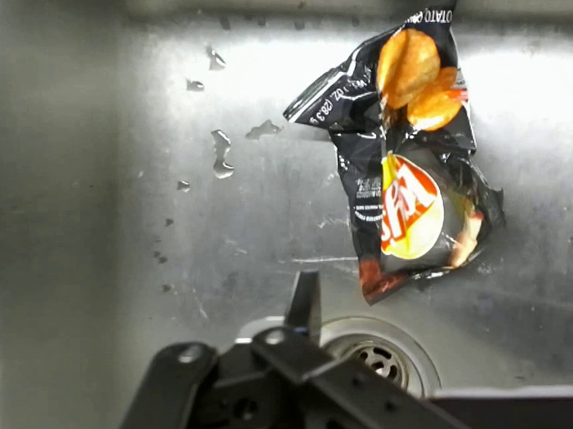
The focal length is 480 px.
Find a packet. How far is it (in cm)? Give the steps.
Pixel: (388, 104)
Endpoints: (360, 44), (459, 267)
Size in pixels = sqrt((459 - 360)^2 + (267 - 44)^2) = 244 px
Actual size: about 14.2 cm
Depth = focal length * actual size / size in pixels = 480 * 14.2 / 244 = 27.9 cm
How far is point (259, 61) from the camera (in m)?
0.318
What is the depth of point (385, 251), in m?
0.290
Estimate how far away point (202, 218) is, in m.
0.346
